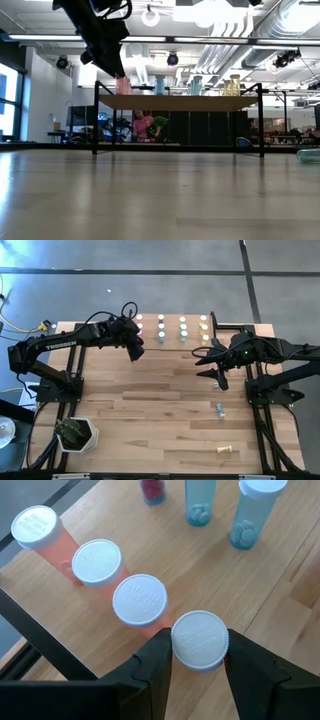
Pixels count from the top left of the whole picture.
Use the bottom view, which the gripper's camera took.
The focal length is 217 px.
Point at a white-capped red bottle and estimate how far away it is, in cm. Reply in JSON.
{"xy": [198, 639], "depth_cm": 9.5}
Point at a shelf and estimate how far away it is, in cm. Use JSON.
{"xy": [287, 559], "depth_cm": 17.2}
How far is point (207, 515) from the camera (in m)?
0.174
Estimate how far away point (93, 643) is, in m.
0.158
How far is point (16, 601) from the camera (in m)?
0.172
